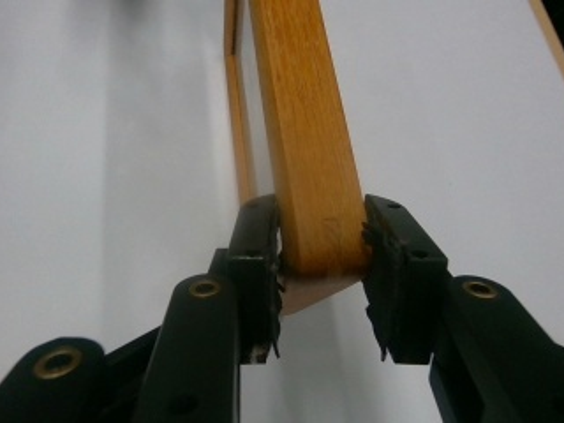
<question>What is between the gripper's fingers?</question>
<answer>A wooden bar is between the gripper's fingers.</answer>
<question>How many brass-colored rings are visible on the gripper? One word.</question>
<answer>Three</answer>
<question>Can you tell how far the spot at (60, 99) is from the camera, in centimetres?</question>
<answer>20.7 centimetres</answer>
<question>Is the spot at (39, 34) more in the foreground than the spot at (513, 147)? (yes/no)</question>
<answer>yes</answer>
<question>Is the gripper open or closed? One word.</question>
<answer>Closed</answer>
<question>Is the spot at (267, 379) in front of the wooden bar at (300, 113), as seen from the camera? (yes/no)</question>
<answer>no</answer>
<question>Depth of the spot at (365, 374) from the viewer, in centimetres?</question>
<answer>20.6 centimetres</answer>
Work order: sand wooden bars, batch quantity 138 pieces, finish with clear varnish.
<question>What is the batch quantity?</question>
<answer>138 pieces</answer>
